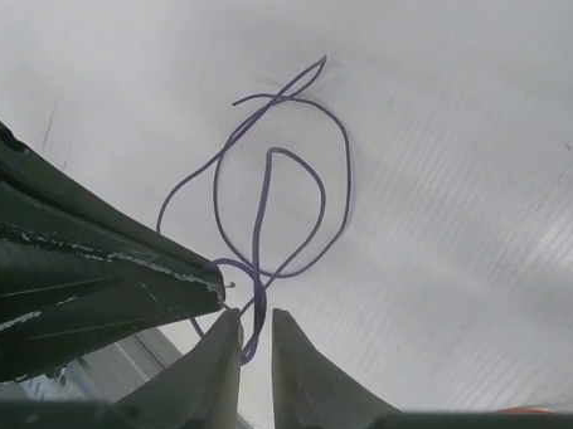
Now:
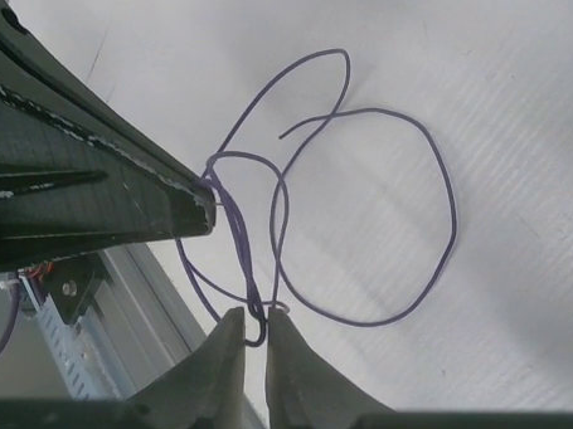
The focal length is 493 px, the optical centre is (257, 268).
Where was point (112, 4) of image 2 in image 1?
[60, 77]
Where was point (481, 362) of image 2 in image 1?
[430, 336]
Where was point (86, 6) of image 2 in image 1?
[34, 82]
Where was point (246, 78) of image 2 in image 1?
[194, 128]
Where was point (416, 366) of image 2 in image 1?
[378, 351]
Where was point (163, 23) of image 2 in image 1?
[111, 89]
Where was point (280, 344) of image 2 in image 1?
on the gripper
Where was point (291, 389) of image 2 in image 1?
on the gripper
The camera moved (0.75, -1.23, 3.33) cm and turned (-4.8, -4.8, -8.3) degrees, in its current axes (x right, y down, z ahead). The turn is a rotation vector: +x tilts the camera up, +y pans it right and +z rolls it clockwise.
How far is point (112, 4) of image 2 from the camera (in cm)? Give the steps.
Same point in image 1: (60, 77)
Lens distortion: small
Without the rotation = (60, 77) rotated by (4.8, 4.8, 8.3) degrees = (132, 10)
Parallax in x = 132 - 112 = 20 px
Pixels from centre = 132 - 257 = -125 px
Depth = (focal length × move right - pixels from centre × move ahead) / parallax = (493 × 0.75 - (-125) × 3.33) / 20 = (369.75 - (-416.25)) / 20 = 786 / 20 = 39.3 cm
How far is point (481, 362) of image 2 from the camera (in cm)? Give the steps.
Same point in image 1: (430, 336)
Lens distortion: small
Without the rotation = (430, 336) rotated by (4.8, 4.8, 8.3) degrees = (467, 324)
Parallax in y = 324 - 362 = -38 px
Pixels from centre = 324 - 268 = 56 px
Depth = (focal length × move down - pixels from centre × move ahead) / parallax = (493 × (-1.23) - 56 × 3.33) / (-38) = (-606.39 - 186.48) / (-38) = -792.87 / (-38) = 20.9 cm
